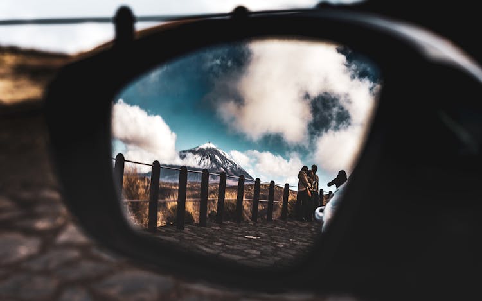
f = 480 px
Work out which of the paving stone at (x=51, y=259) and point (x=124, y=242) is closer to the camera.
Going with point (x=124, y=242).
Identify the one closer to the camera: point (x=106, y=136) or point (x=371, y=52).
Pretty sure it's point (x=371, y=52).
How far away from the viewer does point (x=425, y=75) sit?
Somewhere near 1.48 meters.
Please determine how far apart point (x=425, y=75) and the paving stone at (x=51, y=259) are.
About 2.13 meters, straight-line.
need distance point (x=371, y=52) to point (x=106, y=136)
Roughly 1.03 meters in a straight line.
